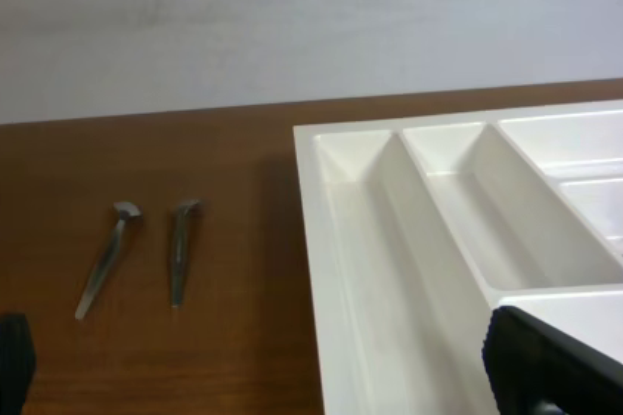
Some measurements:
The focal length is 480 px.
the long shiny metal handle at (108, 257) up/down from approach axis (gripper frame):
Down 6.3 inches
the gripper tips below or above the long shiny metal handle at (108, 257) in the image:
Below
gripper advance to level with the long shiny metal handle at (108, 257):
9.3 inches
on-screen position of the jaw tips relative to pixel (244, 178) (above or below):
Below
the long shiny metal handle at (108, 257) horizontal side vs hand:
Left
